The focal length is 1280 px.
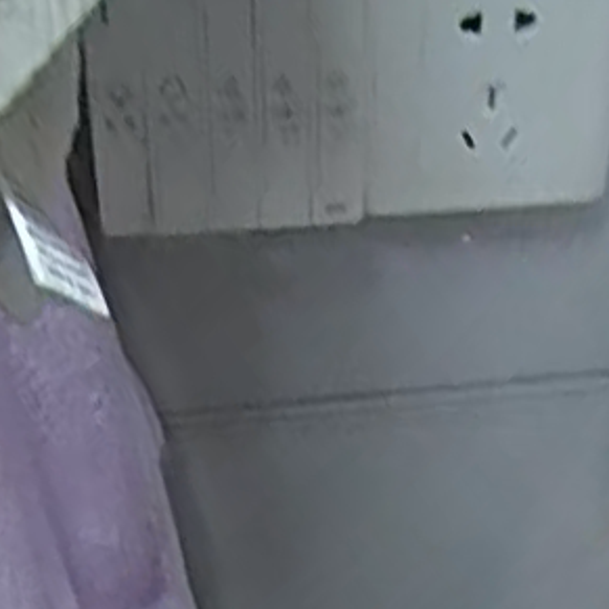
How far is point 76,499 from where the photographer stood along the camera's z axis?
1.450 feet

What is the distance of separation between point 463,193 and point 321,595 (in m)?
0.188

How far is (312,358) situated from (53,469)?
9.7 centimetres

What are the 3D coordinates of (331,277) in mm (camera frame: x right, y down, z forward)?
(9, -9, 431)

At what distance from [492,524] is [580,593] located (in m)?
0.057

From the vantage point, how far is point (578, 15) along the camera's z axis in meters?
0.404

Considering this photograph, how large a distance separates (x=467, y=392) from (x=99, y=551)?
0.146 meters

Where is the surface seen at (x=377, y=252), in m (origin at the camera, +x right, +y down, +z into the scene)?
(0.024, -0.017, 0.430)

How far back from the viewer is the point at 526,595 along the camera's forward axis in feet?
1.716

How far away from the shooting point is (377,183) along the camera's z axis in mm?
417

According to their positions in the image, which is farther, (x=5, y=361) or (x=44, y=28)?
(x=5, y=361)

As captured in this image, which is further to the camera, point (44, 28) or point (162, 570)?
point (162, 570)

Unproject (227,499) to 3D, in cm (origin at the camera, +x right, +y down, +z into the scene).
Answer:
(-3.0, 7.5, 49.1)

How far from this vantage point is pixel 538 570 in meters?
0.514

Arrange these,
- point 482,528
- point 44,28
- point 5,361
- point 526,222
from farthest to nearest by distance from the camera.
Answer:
point 482,528, point 526,222, point 5,361, point 44,28

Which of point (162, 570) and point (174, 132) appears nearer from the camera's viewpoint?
point (174, 132)

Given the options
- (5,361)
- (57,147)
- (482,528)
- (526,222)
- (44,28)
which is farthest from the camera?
(482,528)

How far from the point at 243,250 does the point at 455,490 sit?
14.4cm

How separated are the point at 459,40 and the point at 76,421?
0.570 feet

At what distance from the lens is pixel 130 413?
430 millimetres

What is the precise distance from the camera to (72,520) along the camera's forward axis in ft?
1.462

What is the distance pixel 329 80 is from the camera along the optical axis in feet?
1.305

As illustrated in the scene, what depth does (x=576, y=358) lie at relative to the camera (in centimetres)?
47.3
